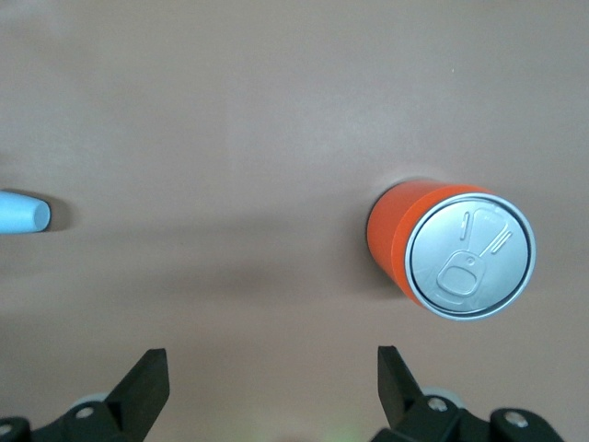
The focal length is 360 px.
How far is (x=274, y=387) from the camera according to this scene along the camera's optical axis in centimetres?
69.5

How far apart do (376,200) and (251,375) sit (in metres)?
0.412

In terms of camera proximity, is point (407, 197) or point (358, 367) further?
point (358, 367)

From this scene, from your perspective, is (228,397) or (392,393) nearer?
(392,393)

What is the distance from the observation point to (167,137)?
0.618m

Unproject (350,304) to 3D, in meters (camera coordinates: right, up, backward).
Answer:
(0.100, -0.153, -0.667)

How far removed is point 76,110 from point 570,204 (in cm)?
88.6

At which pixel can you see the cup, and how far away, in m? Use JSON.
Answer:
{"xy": [23, 213], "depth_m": 0.583}

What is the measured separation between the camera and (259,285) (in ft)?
2.171

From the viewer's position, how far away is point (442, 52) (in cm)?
59.4

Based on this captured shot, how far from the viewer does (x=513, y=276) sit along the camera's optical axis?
0.450 m

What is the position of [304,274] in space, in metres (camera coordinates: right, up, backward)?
(0.014, -0.096, -0.658)

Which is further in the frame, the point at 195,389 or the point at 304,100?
the point at 195,389

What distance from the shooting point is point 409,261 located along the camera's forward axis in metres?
0.449

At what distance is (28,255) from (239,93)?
0.491 meters

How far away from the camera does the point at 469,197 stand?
436mm

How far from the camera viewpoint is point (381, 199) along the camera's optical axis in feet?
1.991

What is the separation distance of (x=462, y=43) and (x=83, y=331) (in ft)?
2.823
